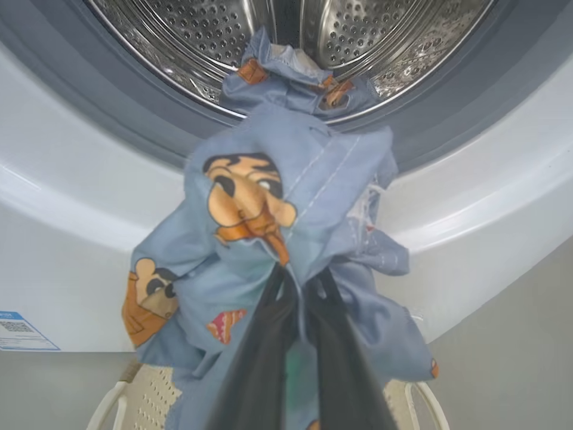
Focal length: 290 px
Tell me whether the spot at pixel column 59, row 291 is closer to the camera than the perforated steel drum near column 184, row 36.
Yes
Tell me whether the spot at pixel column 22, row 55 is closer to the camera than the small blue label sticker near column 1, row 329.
Yes
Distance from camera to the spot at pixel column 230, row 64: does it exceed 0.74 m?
No
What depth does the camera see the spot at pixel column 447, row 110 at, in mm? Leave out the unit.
198
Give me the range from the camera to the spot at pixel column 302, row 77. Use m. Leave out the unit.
0.275
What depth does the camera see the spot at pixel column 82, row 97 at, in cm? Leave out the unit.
16.2
